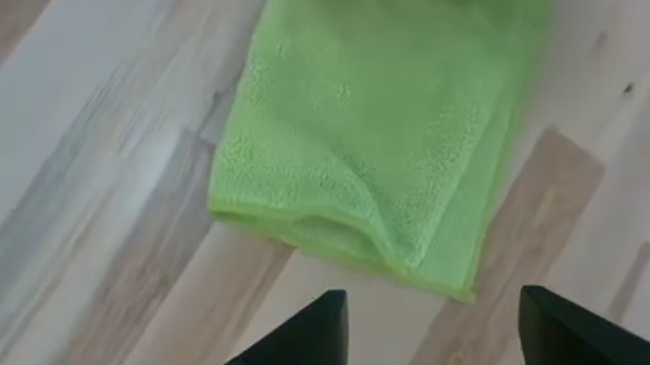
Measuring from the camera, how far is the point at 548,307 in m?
0.088

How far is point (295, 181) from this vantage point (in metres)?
0.285

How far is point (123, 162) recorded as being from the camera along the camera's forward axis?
285 millimetres

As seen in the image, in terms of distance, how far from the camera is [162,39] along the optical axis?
0.964 ft

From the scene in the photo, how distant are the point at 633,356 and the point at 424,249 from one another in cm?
22.1

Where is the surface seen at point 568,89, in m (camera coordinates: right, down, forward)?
(0.146, -0.056, 0.304)

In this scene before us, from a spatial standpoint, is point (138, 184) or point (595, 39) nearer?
point (138, 184)

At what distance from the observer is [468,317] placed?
11.22 inches

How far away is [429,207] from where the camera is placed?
0.955 feet

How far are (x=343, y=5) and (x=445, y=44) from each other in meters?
0.062

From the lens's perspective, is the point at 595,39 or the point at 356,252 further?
the point at 595,39

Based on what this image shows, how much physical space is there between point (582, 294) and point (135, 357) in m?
0.250

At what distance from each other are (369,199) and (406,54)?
87 millimetres

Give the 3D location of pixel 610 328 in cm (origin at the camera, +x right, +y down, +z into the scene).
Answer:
(4.6, 2.4, 7.9)

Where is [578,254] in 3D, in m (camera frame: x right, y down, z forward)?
(0.150, 0.042, 0.293)

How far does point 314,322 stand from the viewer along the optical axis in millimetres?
86

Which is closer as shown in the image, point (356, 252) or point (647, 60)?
point (356, 252)

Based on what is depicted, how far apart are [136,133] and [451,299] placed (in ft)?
0.629

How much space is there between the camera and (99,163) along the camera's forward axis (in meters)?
0.284

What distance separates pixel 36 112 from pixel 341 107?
15.6 centimetres

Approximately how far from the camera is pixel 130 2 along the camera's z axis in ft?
0.969
